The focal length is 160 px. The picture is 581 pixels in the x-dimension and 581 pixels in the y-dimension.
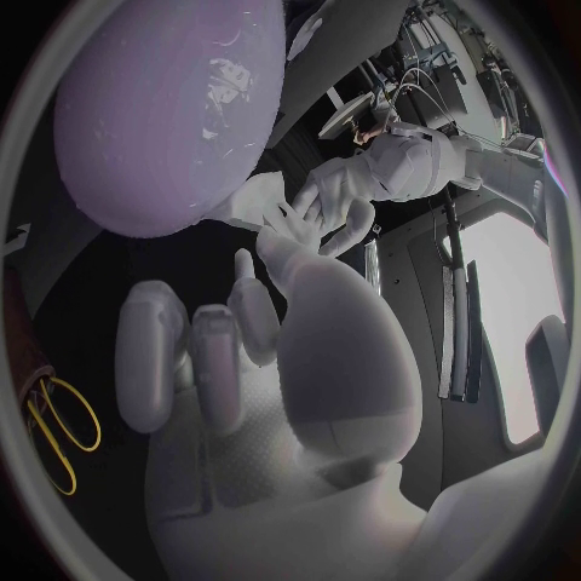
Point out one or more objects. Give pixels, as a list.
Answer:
- balloon (170, 110)
- mask (257, 193)

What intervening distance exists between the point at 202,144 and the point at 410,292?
2580mm

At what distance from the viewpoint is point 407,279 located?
82.15 inches

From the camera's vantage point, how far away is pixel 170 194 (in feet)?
0.218

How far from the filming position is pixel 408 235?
8.524 ft

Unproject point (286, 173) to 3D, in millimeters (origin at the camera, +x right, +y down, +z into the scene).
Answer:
(0, -762, 1203)

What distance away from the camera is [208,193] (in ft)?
0.275

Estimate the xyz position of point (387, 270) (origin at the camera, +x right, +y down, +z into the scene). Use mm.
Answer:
(1738, -268, 2464)

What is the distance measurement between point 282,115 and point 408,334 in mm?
2061

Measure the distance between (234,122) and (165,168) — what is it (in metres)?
0.037

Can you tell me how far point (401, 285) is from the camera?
2.100m

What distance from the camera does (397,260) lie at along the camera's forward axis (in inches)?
96.20

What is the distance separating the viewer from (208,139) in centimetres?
5.8

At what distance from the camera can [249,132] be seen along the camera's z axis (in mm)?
71
